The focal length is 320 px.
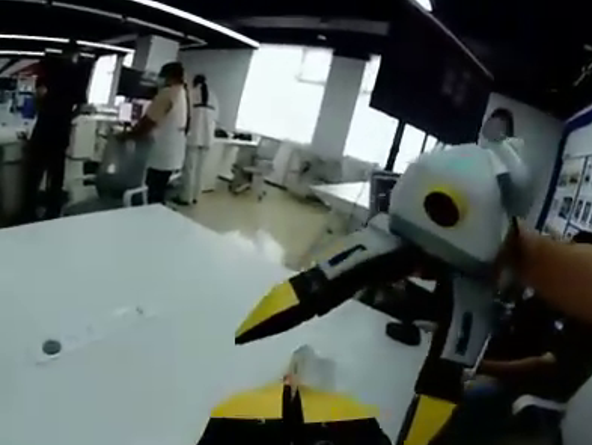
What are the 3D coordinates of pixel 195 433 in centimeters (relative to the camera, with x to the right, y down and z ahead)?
(-14.5, 30.3, 37.1)

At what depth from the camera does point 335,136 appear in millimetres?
5086

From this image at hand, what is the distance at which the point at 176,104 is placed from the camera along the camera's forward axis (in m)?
2.121

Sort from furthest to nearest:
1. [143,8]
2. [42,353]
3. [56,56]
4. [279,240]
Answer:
[143,8]
[279,240]
[56,56]
[42,353]

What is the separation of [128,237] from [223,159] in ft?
13.437

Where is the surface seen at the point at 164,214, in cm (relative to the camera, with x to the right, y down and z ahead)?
(-50.5, -3.2, 116.1)

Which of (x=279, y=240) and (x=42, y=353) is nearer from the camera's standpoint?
(x=42, y=353)

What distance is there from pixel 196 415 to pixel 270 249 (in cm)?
278.2

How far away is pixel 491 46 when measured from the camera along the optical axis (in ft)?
8.936

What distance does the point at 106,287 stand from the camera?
637mm

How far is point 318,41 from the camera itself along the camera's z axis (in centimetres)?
489.2

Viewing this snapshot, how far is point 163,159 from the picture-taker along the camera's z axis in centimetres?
222.5

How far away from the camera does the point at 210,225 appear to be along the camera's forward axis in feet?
11.186

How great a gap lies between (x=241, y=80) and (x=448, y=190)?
6271mm

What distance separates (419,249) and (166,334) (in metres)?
0.530

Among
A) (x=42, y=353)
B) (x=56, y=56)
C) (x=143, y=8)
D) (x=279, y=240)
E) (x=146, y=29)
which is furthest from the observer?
(x=146, y=29)

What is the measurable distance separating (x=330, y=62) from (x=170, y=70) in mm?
3660

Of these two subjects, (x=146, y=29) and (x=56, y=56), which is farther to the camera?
(x=146, y=29)

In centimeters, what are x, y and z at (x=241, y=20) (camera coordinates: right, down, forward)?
(-85.8, -329.5, 439.9)

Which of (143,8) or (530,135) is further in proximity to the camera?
(143,8)

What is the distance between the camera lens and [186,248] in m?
0.946

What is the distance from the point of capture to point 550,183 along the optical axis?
3.462m

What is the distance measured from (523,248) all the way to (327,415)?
23.4 centimetres
